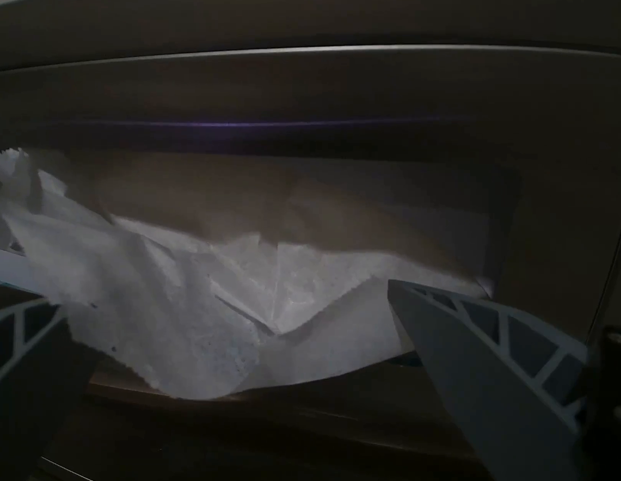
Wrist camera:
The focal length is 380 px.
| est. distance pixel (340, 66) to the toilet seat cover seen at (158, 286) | 0.096 m |
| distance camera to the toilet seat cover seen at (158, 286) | 0.131 m |
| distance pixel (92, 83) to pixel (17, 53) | 0.039 m |
